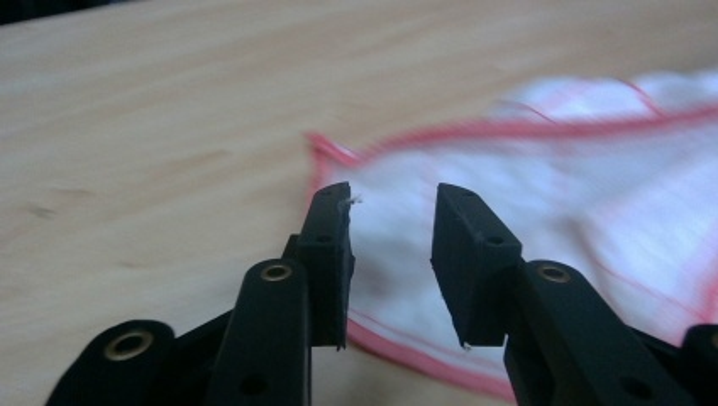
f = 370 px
So how far away from us is the point at (639, 257) in this picture? (Unit: cm) No need to be exact. Answer: 16 cm
Can you tell how far the point at (27, 342) is from the camera? (Unit: cm) No need to be exact. Answer: 14 cm
Which is nearer in depth, the point at (397, 332) or the point at (353, 190)? Answer: the point at (397, 332)
From where the camera is, is the point at (290, 291) the more distant one compared to the point at (371, 53)? Reply YES or NO. Answer: NO
What is the depth value of the point at (368, 32)? (Unit: cm) No need to be exact. Answer: 26 cm
